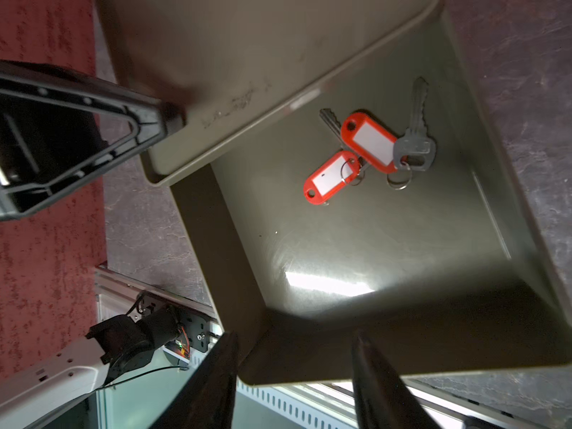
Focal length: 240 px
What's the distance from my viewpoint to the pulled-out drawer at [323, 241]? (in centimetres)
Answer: 19.8cm
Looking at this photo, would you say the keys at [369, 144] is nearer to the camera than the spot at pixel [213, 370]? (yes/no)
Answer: No
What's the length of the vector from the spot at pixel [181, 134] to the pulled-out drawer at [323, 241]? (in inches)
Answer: 5.1in
